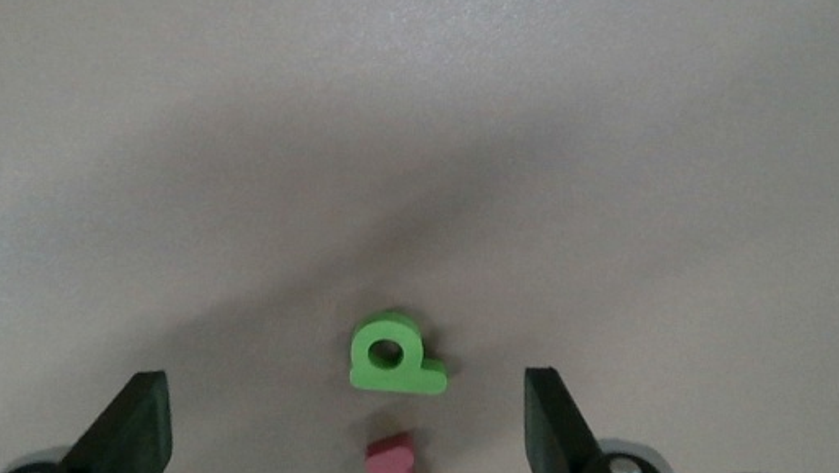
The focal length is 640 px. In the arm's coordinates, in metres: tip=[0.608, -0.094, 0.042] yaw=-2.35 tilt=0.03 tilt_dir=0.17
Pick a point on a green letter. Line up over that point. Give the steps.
Green letter: pixel (393, 354)
Where the gripper would land: (358, 320)
Error right in the image ≈ 0.011 m
Error up in the image ≈ -0.014 m
Image right, in the arm's axes = (cos(yaw), sin(yaw)) = (cos(-2.35), sin(-2.35)) = (-0.703, -0.711)
Image up, in the arm's axes = (-sin(yaw), cos(yaw)) = (0.711, -0.703)
Move = error right · image right + error up · image up = 0.011 · (-0.703, -0.711) + (-0.014) · (0.711, -0.703) = (-0.018, 0.002) m
New position = tip + move = (0.608, -0.094) + (-0.018, 0.002) = (0.590, -0.092) m
Length of the move = √((-0.018)² + 0.002²) = 0.018 m
Already lined up (within 0.02 m)? 0.018 < 0.02, so yes
